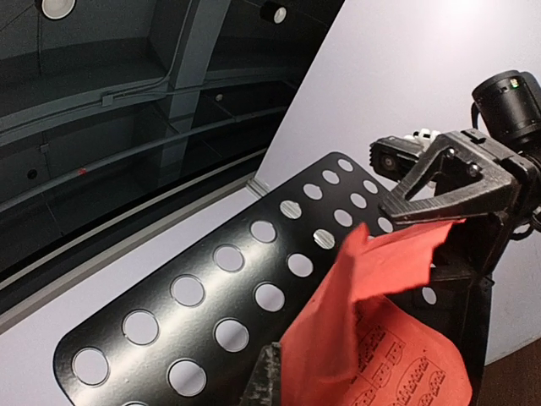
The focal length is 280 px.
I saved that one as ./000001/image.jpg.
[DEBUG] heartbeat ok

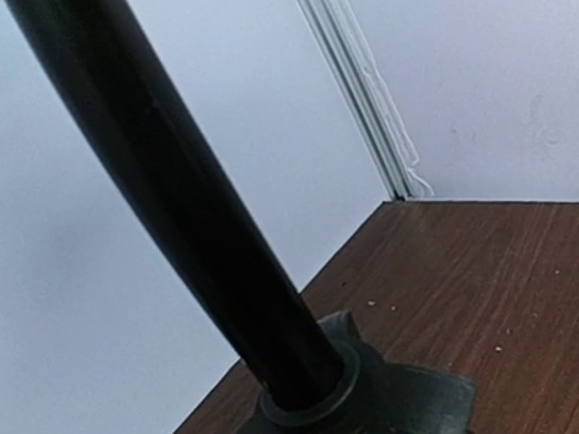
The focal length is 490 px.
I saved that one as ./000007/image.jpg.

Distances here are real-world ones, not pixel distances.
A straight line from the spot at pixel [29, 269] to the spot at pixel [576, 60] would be 25.8 inches long.
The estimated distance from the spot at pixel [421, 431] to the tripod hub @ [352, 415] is 0.6 inches.
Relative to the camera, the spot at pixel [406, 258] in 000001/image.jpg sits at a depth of 4.8 inches.
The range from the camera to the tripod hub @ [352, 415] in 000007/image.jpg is 3.8 inches.
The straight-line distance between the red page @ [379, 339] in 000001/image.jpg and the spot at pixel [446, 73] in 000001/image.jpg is 20.8 inches.
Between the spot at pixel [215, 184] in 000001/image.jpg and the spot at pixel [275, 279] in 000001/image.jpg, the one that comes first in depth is the spot at pixel [275, 279] in 000001/image.jpg.
